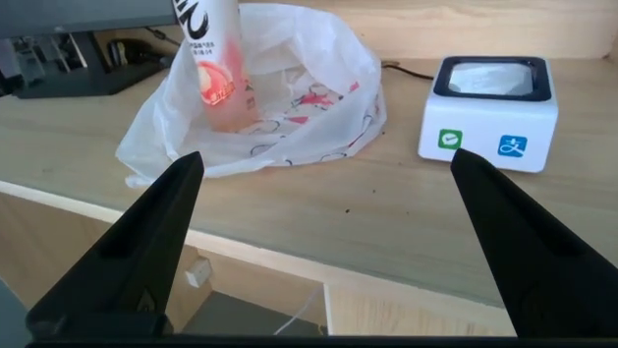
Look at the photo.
The z-distance from the camera to point (28, 22) is 64.3 cm.
Point (563, 107) appears at a camera distance of 38.5 cm.
Of point (195, 65) and point (220, 294), nearest the camera position is point (195, 65).
Between point (425, 29) and point (206, 203), the one more in the foreground is point (206, 203).
The camera sees point (262, 41) at a depth of 48.2 cm.
